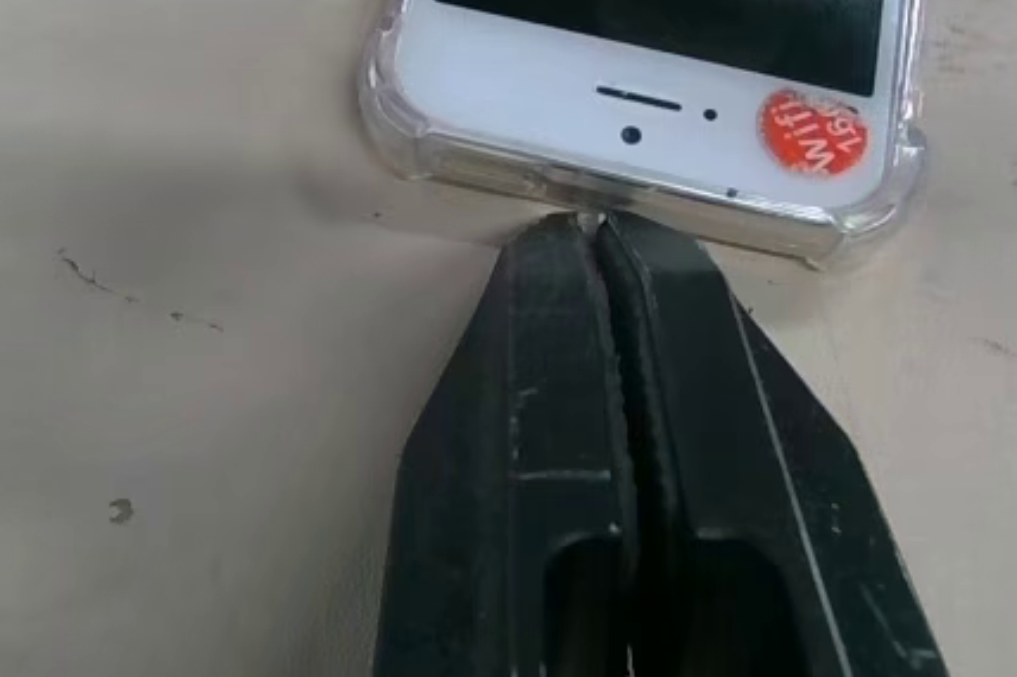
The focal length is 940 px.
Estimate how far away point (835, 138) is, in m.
0.104
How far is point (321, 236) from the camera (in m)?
0.102
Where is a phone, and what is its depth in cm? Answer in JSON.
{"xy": [659, 3], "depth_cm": 11.0}
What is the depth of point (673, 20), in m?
0.109
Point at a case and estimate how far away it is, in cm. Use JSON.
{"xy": [421, 146], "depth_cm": 10.4}
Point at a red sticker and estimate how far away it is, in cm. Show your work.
Position in the image: (818, 134)
Endpoints: (759, 122), (865, 149)
Size in the image = √((865 − 759)² + (149 − 122)²) = 109 px
True size ≈ 1.2 cm
Depth = focal length × true size ÷ size in the image = 940 × 1.2 ÷ 109 = 10.3 cm
